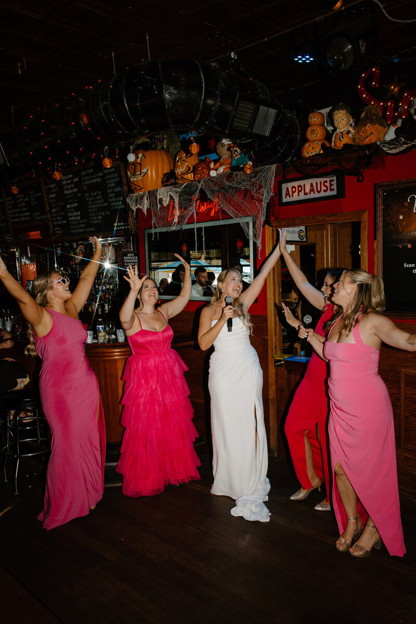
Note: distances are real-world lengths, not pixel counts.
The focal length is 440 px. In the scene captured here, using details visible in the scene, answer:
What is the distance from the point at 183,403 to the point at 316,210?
2347mm

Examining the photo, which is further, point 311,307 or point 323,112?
point 311,307

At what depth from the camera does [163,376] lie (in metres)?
4.16

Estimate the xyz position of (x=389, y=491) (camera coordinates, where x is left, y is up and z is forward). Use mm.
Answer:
(-1230, -1216, 3016)

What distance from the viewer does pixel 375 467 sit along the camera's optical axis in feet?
9.82

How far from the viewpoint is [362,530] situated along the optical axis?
3.31m

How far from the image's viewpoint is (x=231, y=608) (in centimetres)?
267

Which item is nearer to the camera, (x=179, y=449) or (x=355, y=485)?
(x=355, y=485)

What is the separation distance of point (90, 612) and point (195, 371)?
322 cm

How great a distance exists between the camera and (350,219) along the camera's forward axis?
427 cm

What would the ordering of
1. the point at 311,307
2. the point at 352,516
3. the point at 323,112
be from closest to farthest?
the point at 352,516, the point at 323,112, the point at 311,307

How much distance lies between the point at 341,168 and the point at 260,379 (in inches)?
83.8

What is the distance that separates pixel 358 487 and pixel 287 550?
714 millimetres

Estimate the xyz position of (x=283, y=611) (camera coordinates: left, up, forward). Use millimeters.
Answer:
(-448, -1770, 2627)

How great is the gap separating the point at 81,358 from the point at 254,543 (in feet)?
6.59

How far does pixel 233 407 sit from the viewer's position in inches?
150

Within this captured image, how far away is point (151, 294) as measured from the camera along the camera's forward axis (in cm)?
415

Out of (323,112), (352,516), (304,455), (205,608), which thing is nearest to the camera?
(205,608)

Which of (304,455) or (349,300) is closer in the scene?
(349,300)

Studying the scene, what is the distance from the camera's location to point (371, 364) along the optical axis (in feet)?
9.84

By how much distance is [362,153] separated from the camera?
13.3ft

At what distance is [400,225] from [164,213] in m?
3.08

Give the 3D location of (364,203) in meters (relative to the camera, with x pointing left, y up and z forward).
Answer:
(-1.47, 1.02, 4.18)
